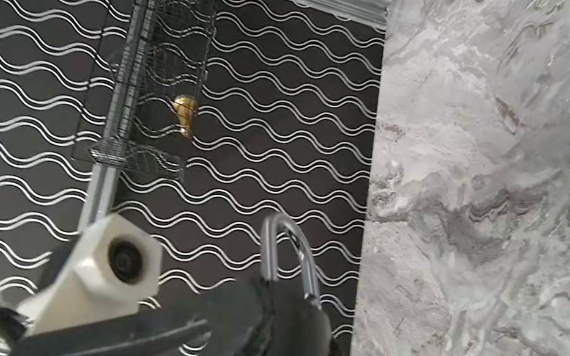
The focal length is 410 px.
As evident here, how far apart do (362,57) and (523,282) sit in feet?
1.759

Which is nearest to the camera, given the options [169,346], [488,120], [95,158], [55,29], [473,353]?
[169,346]

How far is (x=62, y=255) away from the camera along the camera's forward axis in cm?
18.7

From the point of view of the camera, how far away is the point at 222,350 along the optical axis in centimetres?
9.5

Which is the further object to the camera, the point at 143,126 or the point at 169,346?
the point at 143,126

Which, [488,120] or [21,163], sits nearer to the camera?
[488,120]

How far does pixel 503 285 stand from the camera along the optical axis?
1.064ft

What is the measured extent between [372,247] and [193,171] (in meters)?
0.292

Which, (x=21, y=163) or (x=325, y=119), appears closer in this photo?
(x=21, y=163)

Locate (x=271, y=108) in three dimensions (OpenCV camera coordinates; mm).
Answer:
(-21, -107, 696)

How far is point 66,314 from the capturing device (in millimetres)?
166

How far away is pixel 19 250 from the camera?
1.844 ft

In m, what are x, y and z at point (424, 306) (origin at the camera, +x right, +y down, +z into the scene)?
(0.149, 0.129, 0.425)

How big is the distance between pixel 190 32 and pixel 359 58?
0.977 feet

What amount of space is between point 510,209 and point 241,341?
31.1 cm

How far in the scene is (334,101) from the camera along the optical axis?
2.385 ft

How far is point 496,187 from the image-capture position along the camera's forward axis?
1.167 ft

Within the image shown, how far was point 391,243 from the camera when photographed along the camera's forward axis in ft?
1.725

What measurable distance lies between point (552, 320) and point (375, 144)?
0.395 meters

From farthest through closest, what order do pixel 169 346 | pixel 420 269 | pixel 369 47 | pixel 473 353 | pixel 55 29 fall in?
pixel 369 47 → pixel 55 29 → pixel 420 269 → pixel 473 353 → pixel 169 346

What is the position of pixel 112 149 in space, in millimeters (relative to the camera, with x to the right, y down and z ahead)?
(-241, -37, 595)

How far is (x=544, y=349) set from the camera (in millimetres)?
274

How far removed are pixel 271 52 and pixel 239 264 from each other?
13.42 inches
